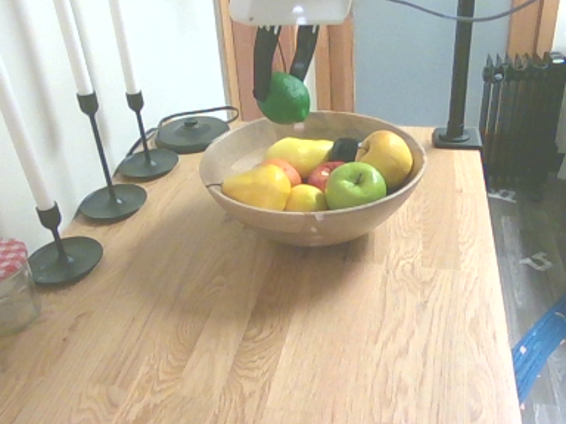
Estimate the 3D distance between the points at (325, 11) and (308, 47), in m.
0.052
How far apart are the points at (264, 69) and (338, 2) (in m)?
0.141
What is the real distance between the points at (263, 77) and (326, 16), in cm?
11.9
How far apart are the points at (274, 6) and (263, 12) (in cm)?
2.0
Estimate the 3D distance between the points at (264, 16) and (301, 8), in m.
0.066
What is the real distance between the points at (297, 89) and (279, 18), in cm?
12.2
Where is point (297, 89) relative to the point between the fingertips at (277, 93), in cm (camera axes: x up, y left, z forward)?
0.8, -2.6, 1.1
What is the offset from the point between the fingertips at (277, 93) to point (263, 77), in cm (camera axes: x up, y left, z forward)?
1.5, 1.8, -4.1
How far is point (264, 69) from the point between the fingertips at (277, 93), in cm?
5.5
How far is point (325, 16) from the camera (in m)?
0.762
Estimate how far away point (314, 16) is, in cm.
74.6
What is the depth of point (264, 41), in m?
0.717
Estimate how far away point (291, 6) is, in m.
0.703
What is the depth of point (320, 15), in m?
0.754
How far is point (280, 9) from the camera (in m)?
0.692
